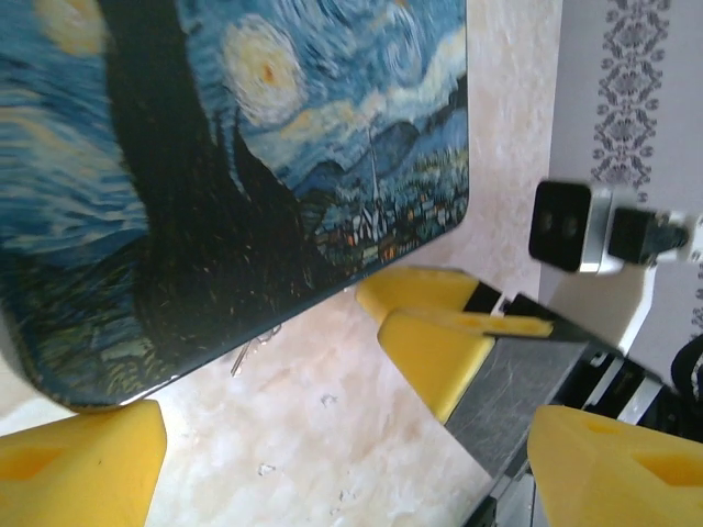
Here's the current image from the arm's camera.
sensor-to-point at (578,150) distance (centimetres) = 61
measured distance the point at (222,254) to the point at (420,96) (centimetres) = 10
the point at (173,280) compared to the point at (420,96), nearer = point at (173,280)
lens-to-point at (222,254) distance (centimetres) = 9
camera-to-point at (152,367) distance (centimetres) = 9
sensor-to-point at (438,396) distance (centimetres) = 15
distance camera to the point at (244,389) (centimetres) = 20
